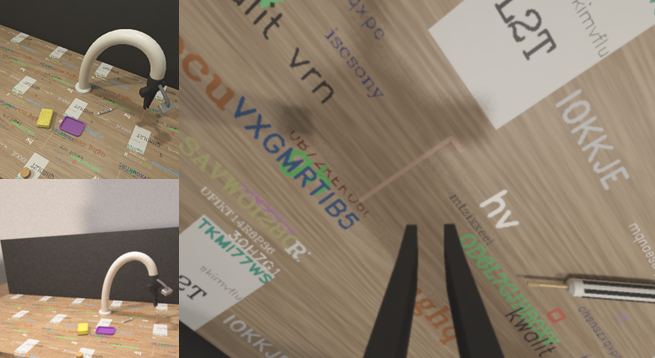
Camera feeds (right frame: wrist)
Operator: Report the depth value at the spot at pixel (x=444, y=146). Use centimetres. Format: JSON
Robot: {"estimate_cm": 21.6}
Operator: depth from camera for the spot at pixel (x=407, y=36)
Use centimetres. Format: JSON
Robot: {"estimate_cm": 18.7}
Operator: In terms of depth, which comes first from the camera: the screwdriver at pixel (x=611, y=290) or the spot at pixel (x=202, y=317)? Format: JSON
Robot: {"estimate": "screwdriver at pixel (x=611, y=290)"}
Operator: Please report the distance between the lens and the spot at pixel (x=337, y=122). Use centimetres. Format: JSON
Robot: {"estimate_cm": 21.3}
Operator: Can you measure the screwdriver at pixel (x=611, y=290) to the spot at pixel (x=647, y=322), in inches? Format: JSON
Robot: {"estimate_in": 2.6}
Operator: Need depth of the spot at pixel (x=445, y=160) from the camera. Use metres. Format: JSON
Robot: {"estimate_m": 0.220}
